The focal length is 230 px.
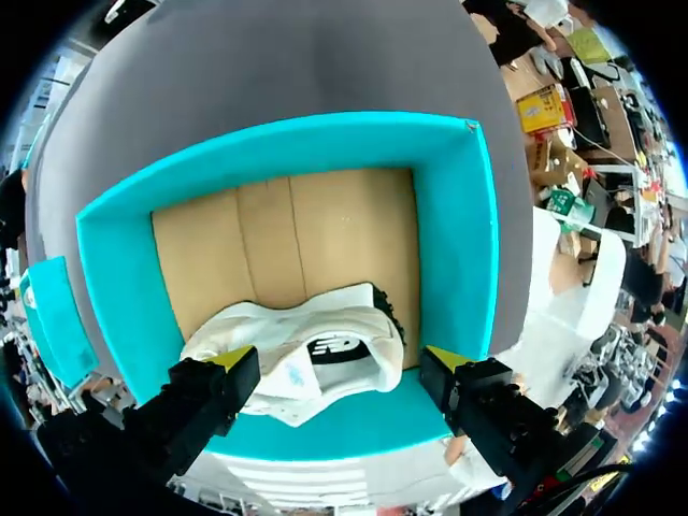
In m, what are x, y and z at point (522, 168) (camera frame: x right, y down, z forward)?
(0.299, -0.157, 0.261)

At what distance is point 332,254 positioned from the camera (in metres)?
0.264

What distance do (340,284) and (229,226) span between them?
0.152 metres

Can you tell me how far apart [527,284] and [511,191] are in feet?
0.550

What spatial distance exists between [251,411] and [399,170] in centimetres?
31.6

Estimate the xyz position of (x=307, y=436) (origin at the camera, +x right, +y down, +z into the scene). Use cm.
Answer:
(-3.7, 19.3, 19.7)

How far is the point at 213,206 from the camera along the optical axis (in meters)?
0.240

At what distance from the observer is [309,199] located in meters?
0.248

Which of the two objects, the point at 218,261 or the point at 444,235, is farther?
the point at 218,261

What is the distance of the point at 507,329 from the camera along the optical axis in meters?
0.321

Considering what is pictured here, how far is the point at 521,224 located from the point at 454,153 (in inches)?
9.50

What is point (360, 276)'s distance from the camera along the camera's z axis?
272 millimetres

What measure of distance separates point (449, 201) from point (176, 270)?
33.5 centimetres

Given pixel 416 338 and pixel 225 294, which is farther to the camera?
pixel 416 338

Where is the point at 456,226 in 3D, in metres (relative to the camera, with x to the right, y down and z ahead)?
(0.097, -0.031, 0.174)

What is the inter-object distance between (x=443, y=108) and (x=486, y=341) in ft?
0.963

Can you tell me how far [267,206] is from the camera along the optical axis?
246 millimetres

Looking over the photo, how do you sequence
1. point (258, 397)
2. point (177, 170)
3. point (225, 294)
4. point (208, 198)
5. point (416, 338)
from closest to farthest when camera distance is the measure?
point (177, 170)
point (258, 397)
point (208, 198)
point (225, 294)
point (416, 338)

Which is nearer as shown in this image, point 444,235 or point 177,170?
point 177,170

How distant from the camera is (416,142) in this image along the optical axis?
0.503ft

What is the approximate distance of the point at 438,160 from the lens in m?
0.183

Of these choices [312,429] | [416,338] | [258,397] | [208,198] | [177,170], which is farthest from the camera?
[416,338]

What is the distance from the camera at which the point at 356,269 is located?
0.885ft
